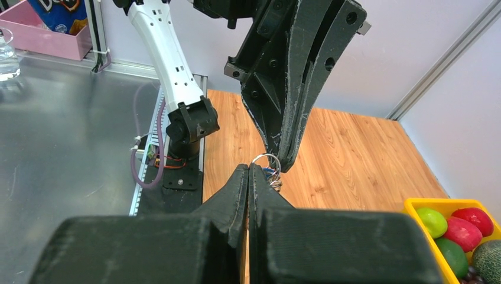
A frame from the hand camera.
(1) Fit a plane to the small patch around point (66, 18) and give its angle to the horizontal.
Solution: 89 degrees
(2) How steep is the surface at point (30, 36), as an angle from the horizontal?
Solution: 88 degrees
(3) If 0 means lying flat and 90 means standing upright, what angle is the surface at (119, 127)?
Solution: 0 degrees
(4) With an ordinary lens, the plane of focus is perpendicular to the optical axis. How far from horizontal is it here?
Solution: 45 degrees
